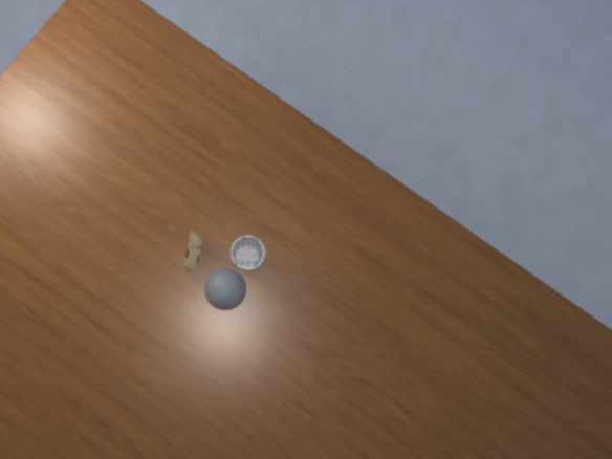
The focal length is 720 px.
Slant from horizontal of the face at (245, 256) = 0°
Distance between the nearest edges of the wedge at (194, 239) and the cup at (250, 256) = 5.7 centimeters
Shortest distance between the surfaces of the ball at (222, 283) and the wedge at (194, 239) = 3.1 centimeters
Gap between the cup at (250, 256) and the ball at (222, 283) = 0.7 centimeters
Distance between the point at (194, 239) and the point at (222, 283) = 9.1 centimeters
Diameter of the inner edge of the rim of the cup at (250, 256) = 5.1 centimeters
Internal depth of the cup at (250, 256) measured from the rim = 5.2 centimeters
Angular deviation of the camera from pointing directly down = 12°
